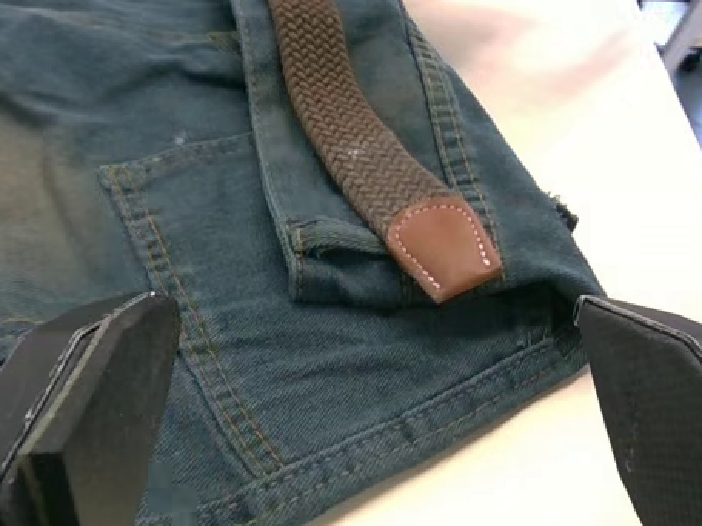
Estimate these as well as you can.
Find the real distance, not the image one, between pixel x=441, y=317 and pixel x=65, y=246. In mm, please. ~132 millimetres
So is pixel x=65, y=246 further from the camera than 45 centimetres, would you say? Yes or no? no
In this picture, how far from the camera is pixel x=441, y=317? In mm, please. The camera is 207 millimetres from pixel x=441, y=317.
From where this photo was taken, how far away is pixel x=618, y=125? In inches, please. That's 13.4 inches.
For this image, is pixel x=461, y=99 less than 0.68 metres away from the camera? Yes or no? yes
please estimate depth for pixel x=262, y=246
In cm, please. It's roughly 21.4 centimetres from the lens.
